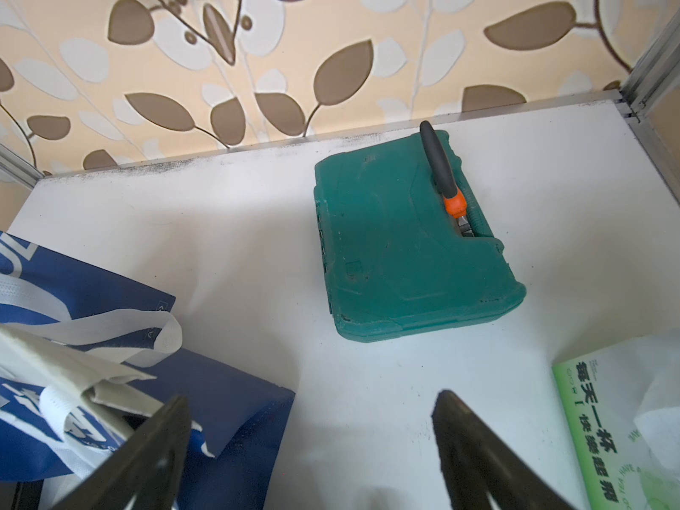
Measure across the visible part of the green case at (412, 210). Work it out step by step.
Actual size ≈ 23.3 cm
Opposite edges: (400, 139), (432, 329)
Size in pixels = √((432 - 400)² + (329 - 139)²) = 193 px
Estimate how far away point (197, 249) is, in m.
0.46
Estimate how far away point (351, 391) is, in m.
0.32
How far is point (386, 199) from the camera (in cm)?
35.0
